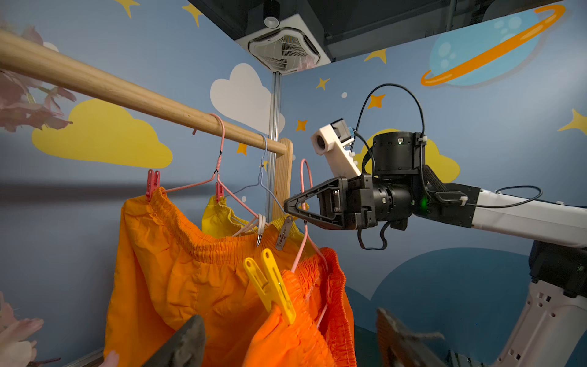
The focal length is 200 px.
(1) Is it a move to the right to line the TCP up with the red plastic peg located at [153, 184]? Yes or no?
Solution: No
(2) tcp to the red plastic peg located at [153, 184] along the approach axis, how far
Solution: 29 cm
